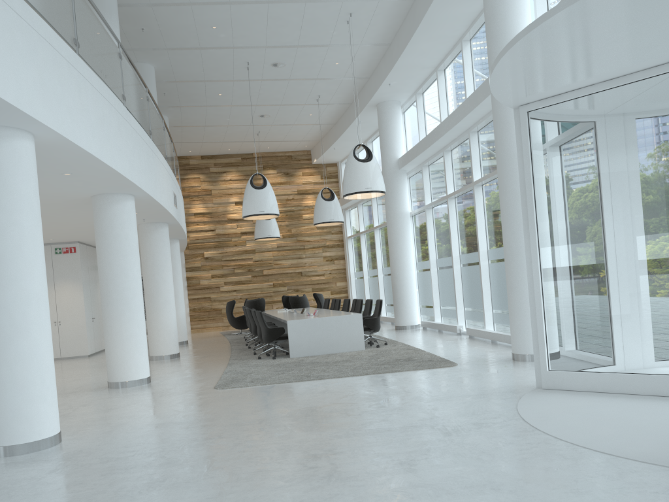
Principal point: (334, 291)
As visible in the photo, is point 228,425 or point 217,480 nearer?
point 217,480

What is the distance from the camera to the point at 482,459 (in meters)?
4.16

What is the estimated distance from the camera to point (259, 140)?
20507mm

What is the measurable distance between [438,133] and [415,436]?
9.05m

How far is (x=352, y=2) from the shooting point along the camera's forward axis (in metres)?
11.1

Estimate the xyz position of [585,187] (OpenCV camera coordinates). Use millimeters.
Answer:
(2583, -1064, 5973)

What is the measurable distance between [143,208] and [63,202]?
163cm

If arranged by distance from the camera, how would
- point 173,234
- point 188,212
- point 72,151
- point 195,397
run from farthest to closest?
1. point 188,212
2. point 173,234
3. point 195,397
4. point 72,151

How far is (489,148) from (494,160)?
1.12ft

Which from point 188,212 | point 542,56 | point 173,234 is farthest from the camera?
point 188,212

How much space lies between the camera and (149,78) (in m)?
13.1

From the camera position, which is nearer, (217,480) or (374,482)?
(374,482)

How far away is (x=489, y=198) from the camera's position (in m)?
11.5

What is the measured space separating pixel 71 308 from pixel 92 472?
11903mm

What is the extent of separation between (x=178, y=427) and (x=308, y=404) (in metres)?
1.47

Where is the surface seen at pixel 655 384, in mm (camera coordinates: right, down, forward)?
(3106, 898, 5603)

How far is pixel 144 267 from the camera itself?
42.9 ft

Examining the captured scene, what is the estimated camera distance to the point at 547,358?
636cm

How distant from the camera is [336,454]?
459cm

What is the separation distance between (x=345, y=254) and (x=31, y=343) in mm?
17693

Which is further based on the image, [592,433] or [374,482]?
[592,433]

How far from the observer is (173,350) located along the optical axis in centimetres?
1316

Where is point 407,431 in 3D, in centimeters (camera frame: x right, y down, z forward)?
(65, 123, 511)
